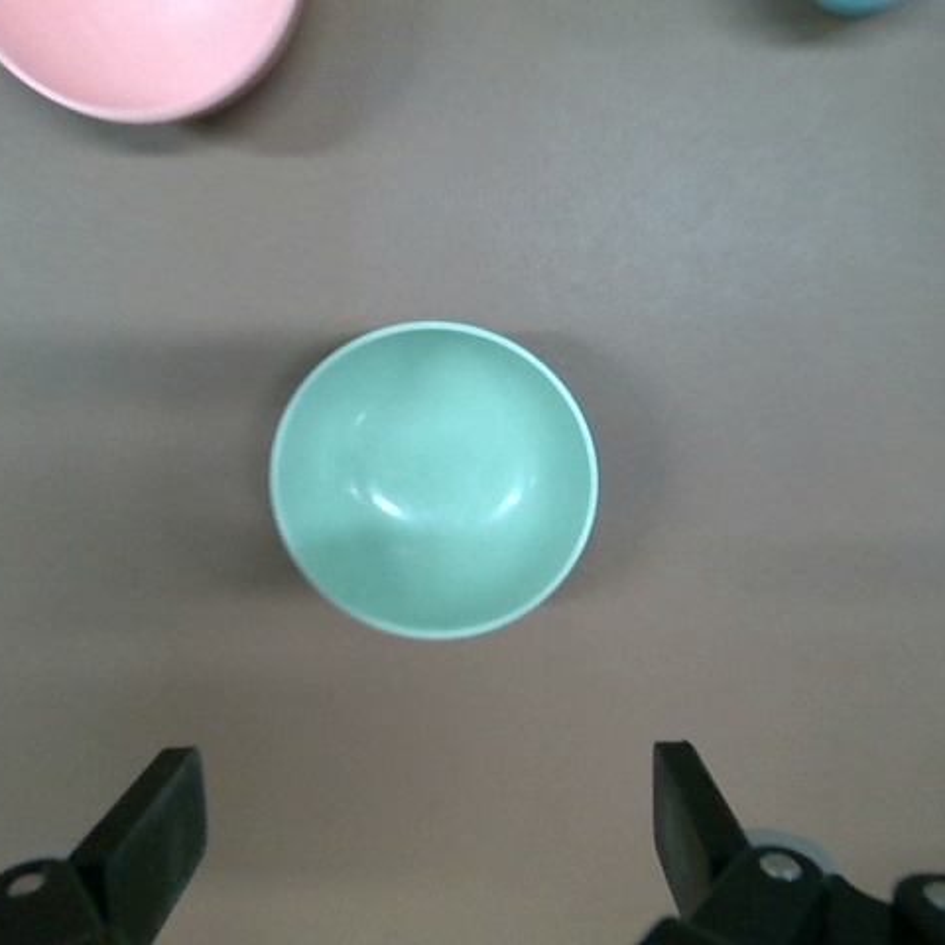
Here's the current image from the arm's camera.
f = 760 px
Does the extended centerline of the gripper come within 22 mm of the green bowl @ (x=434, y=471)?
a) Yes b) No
b
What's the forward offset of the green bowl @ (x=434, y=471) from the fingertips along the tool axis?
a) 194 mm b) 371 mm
a
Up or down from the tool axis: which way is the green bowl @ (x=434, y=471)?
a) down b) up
b
